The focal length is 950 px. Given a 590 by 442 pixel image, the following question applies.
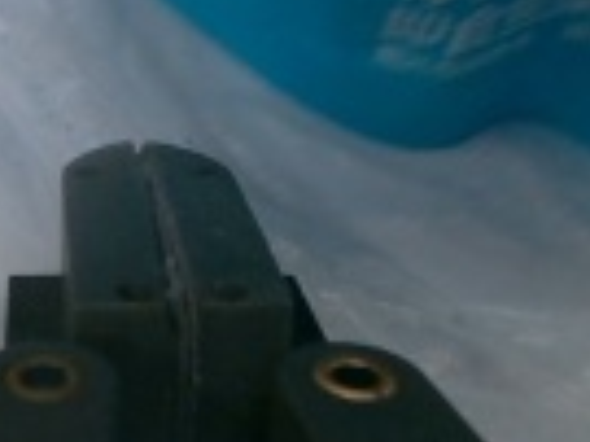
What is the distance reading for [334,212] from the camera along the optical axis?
116 millimetres

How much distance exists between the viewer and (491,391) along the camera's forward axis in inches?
4.30

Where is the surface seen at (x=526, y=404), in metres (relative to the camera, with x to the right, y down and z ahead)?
(0.023, 0.019, 0.109)

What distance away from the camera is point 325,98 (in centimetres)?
11.6

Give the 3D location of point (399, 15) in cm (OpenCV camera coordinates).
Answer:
(1.0, -2.0, 9.7)

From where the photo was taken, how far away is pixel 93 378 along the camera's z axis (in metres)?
0.07

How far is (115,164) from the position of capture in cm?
9.2

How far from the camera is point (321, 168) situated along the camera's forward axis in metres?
0.12

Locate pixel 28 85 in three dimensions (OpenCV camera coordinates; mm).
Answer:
(-32, -16, 110)

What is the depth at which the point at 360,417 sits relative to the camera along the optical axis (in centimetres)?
7.0

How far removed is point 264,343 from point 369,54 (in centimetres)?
4.0

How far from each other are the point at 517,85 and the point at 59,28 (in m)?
0.06

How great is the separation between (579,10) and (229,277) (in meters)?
0.05

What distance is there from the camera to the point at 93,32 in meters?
0.12

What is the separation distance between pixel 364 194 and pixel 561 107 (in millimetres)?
24

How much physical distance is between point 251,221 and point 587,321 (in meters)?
0.04

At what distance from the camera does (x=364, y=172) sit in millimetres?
118
